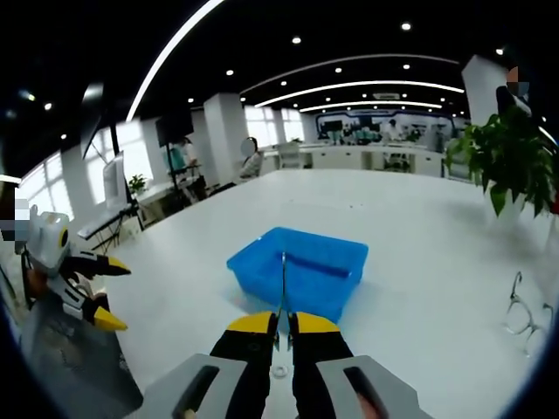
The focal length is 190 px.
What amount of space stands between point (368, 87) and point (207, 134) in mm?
4918

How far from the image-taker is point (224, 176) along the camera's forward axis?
4.42 metres

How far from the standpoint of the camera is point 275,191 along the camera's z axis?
0.75 m

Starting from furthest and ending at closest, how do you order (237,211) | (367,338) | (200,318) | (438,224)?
(237,211)
(438,224)
(200,318)
(367,338)

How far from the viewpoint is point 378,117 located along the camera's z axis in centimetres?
431.3

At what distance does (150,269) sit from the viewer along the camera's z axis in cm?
34.6

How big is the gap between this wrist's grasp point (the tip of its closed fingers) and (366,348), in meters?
0.11

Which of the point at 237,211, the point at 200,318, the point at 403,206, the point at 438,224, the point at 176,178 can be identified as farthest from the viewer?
the point at 176,178

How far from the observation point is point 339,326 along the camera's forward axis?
184mm

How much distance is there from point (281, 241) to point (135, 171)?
15.131ft

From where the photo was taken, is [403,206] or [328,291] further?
[403,206]

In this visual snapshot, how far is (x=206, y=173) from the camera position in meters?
4.62

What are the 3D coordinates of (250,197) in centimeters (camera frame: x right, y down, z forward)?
(-12.4, -10.6, 72.2)

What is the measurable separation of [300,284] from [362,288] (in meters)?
0.09

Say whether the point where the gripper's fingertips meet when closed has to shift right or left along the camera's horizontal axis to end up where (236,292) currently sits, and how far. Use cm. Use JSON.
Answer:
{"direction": "left", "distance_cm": 7.3}

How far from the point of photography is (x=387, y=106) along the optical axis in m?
4.09

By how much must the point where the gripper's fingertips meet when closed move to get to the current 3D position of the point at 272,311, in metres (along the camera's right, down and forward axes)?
(-0.016, 0.052, 0.098)

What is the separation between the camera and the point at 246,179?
2322 millimetres

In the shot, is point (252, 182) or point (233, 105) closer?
point (252, 182)

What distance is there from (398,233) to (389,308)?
0.20m

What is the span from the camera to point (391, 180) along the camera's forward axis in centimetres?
68.0

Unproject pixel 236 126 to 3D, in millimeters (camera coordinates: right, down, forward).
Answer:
(-1102, -2397, 3955)

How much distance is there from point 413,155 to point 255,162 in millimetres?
2141

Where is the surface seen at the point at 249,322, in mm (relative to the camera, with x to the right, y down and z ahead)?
(-17, 51, 85)

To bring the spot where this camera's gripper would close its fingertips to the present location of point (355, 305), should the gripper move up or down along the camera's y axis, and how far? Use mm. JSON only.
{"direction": "down", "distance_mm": 42}

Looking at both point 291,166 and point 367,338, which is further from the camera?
point 291,166

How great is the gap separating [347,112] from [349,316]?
6287 mm
